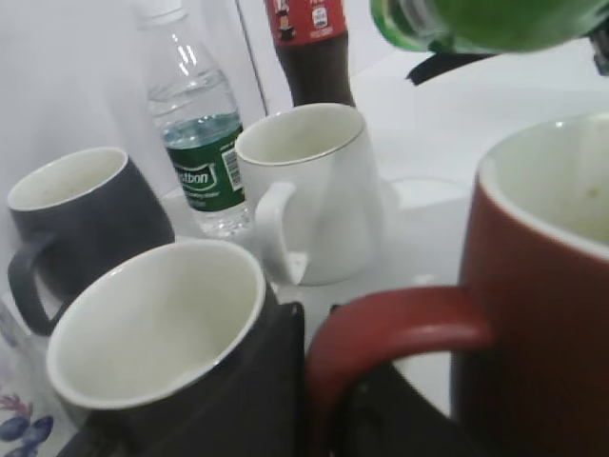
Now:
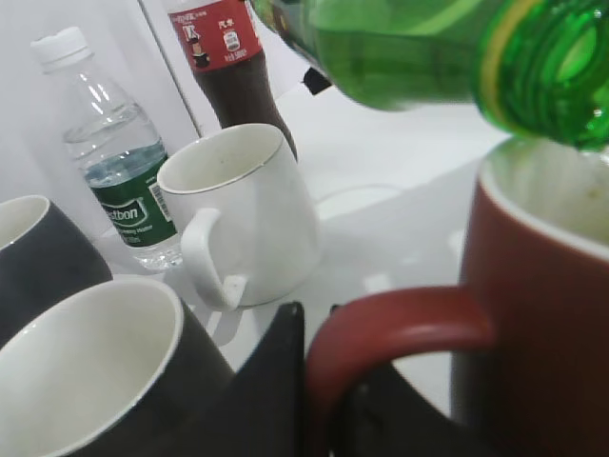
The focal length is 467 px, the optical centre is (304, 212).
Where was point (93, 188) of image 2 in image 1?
[168, 149]
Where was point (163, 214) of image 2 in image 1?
[231, 183]
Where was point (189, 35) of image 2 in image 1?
[279, 7]
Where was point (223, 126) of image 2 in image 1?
[296, 104]
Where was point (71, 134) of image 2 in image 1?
[155, 92]
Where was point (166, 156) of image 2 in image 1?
[241, 126]
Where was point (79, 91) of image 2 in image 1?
[169, 51]
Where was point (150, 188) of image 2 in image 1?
[223, 155]
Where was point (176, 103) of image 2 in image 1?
[248, 75]
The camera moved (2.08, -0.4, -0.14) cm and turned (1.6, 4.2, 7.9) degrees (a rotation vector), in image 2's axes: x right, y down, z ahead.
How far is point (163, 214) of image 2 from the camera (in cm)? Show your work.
Same point in image 1: (231, 183)
Lens distortion: small
With the camera's turn undone = (231, 183) rotated by (-1.6, -4.2, -7.9) degrees = (193, 209)
Parallax in x = 193 − 163 = 30 px
Pixels from centre = 193 − 304 = -111 px
Depth = (focal length × move right − pixels from centre × move ahead) ÷ parallax = (467 × 2.08 − (-111) × (-0.14)) ÷ 30 = (971.36 − 15.54) ÷ 30 = 955.82 ÷ 30 = 31.9 cm
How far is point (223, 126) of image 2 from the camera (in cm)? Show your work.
Same point in image 1: (296, 104)
Lens distortion: small
With the camera's turn undone = (296, 104) rotated by (-1.6, -4.2, -7.9) degrees = (248, 122)
Parallax in x = 248 − 223 = 25 px
Pixels from centre = 248 − 304 = -56 px
Depth = (focal length × move right − pixels from centre × move ahead) ÷ parallax = (467 × 2.08 − (-56) × (-0.14)) ÷ 25 = (971.36 − 7.84) ÷ 25 = 963.52 ÷ 25 = 38.5 cm
